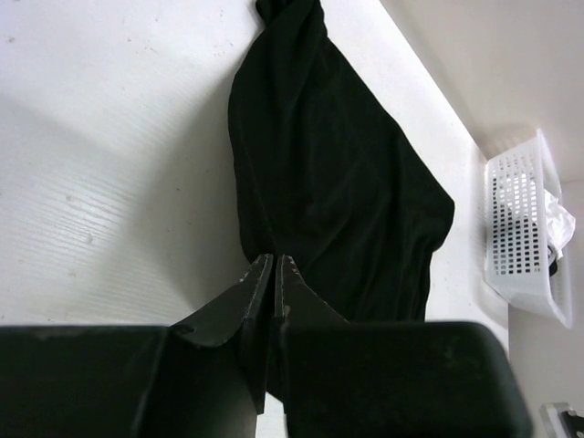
the spot at (103,190) range from camera (inches): 8.2
the spot at (459,175) depth value (inches): 25.0
distance the spot at (103,190) to the spot at (351,225) (inches): 9.6
the spot at (332,105) farther than the spot at (74,57) by (inches): 6.7
